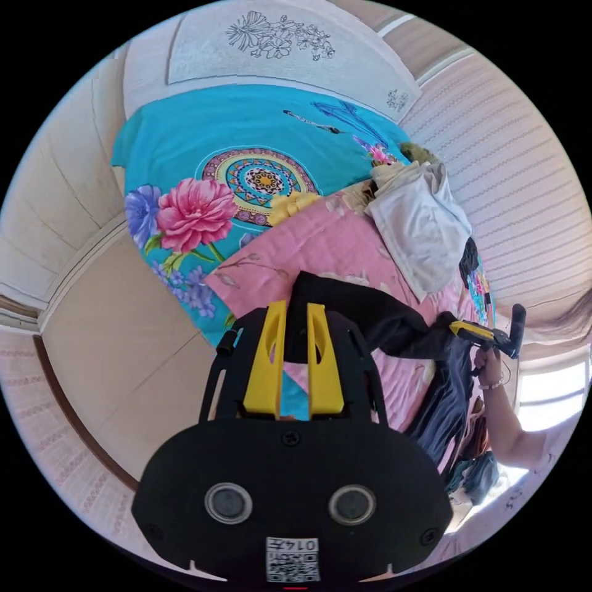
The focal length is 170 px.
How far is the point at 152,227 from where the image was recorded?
9.07 inches

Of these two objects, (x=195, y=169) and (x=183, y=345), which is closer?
(x=195, y=169)

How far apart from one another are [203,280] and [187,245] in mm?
67

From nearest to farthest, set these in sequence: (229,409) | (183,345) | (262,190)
(229,409)
(262,190)
(183,345)

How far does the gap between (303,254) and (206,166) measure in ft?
0.883

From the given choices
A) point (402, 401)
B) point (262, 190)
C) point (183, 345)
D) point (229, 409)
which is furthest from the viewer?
point (183, 345)

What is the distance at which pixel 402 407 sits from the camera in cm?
35.3

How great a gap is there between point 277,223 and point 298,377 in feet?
0.849

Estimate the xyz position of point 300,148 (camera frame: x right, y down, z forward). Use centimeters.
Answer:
(0.3, -41.7, 35.9)

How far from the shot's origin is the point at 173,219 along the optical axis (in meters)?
0.235

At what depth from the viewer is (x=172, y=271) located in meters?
0.256

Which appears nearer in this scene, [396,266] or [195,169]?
[195,169]

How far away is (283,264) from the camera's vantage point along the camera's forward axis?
0.891 feet

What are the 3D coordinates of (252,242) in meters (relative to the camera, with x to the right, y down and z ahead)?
(-0.074, -0.095, 0.259)

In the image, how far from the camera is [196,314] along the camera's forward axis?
0.281 metres

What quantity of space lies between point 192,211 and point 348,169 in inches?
17.96

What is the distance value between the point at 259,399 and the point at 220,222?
281 mm

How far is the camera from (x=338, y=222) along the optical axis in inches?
13.15

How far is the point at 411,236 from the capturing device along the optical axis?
1.136ft

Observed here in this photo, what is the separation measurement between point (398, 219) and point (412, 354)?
0.309 metres

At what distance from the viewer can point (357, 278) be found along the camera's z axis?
32.6 centimetres

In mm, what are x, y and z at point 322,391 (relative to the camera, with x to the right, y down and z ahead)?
(9, 37, 66)

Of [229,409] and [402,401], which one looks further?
[402,401]
